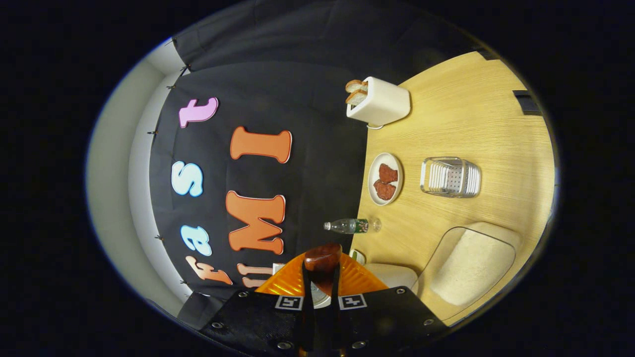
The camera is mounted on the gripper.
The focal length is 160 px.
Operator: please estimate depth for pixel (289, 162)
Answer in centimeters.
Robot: about 72.6 cm
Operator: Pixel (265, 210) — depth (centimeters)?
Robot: about 72.1 cm
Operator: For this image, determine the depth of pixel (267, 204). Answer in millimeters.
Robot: about 720 mm
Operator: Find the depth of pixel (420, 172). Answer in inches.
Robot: about 16.2 in
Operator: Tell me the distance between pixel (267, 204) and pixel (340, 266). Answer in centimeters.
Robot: about 67.7 cm
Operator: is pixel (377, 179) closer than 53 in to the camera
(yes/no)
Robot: yes
